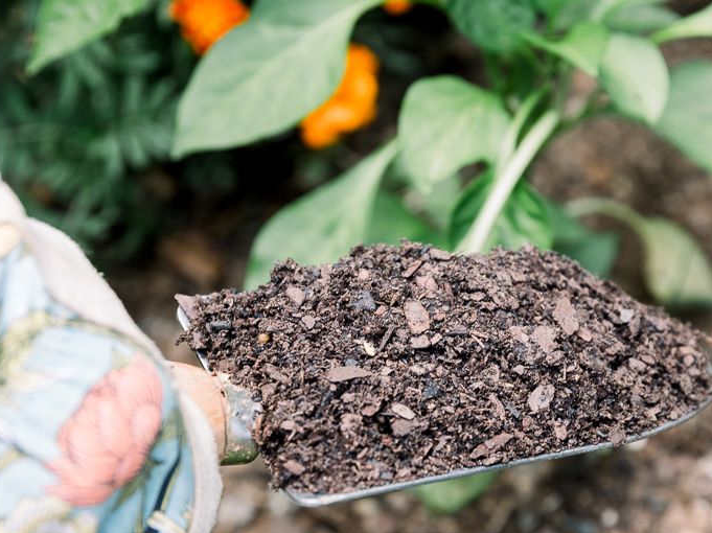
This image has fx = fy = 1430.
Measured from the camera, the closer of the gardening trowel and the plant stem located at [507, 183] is the gardening trowel.
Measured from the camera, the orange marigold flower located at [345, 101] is six hundred fifty-six millimetres away.
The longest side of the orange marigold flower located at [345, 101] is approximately fifty-one millimetres.
